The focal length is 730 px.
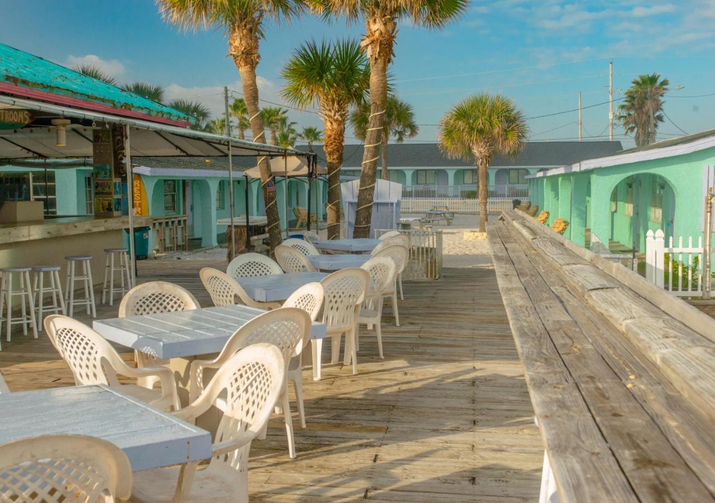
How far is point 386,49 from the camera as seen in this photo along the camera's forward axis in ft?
48.5

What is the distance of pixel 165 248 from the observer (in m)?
22.9

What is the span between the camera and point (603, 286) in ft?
14.8

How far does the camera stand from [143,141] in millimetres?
13328

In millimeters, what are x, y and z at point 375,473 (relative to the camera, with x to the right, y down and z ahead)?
(107, 1306, 4289)

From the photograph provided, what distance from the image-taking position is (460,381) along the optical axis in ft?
21.0

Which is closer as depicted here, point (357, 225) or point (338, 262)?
point (338, 262)

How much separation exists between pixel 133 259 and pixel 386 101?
7221 millimetres

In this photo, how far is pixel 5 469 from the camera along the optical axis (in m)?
2.00

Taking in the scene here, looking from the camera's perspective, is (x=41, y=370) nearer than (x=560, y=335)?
No

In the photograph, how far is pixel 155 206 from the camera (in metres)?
23.1

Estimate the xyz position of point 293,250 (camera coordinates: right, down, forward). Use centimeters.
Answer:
(-77, -2, 884)

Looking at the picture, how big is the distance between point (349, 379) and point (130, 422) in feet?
12.4

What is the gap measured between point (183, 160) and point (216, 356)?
2094 cm

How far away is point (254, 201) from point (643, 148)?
16.0 metres

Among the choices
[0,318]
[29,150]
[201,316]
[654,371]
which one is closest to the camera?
[654,371]

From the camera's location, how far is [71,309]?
909 cm

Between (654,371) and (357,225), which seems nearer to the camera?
(654,371)

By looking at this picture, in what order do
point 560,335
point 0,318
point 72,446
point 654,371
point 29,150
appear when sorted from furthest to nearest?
point 29,150, point 0,318, point 560,335, point 654,371, point 72,446

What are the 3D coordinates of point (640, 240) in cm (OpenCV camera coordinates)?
(765, -29, 1972)

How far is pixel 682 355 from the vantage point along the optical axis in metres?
2.58

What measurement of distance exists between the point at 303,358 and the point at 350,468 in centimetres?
282

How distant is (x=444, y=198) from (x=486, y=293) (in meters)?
37.9
